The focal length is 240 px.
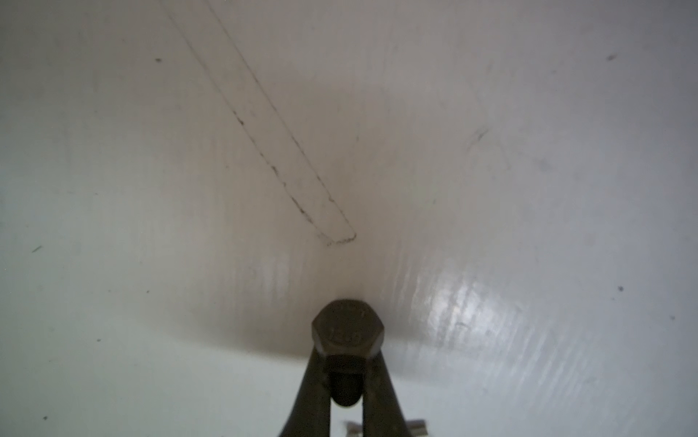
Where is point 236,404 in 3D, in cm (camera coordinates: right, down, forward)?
(-5.0, 7.7, 10.8)

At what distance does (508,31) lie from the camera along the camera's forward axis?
0.217 feet

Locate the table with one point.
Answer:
(151, 227)

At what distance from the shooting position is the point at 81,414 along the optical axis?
11.5cm

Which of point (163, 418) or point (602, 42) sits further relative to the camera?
point (163, 418)

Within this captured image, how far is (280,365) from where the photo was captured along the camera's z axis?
102 millimetres

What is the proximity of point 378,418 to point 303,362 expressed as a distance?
0.049 meters

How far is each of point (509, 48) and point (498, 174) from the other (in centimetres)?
3.2

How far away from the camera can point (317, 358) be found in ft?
0.266

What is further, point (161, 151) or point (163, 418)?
point (163, 418)

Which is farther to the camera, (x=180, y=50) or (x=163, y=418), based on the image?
(x=163, y=418)

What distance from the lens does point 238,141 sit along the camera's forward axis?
0.079 m

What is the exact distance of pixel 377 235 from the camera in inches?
3.31

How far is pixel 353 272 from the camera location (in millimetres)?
89

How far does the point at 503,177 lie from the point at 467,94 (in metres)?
0.026

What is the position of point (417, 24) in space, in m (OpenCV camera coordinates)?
(0.019, -0.050, 0.068)

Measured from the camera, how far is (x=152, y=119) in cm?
7.9

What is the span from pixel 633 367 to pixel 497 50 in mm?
115
